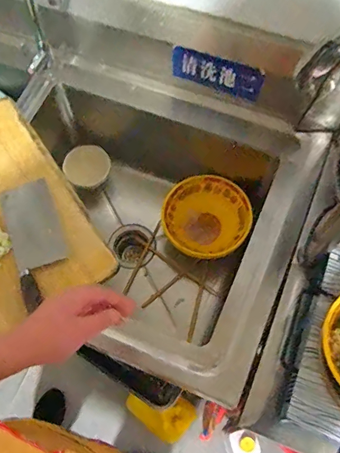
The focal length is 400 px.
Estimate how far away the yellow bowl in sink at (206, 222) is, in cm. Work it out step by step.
Opposite edges: (160, 217), (253, 217)
True size ≈ 21.3 cm
Size in pixels = 253 - 160 = 93 px
Depth = focal length × true size / size in pixels = 400 × 21.3 / 93 = 91.6 cm
